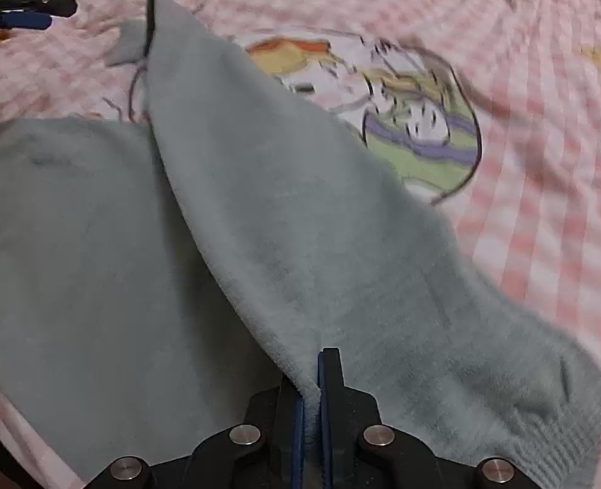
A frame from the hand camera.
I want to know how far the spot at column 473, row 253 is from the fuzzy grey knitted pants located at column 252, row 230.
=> Close to 13.1 centimetres.
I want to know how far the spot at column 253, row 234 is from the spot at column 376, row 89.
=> Close to 21.2 centimetres.
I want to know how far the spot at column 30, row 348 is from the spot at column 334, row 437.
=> Close to 17.5 centimetres.
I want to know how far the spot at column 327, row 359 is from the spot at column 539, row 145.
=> Close to 25.3 centimetres.
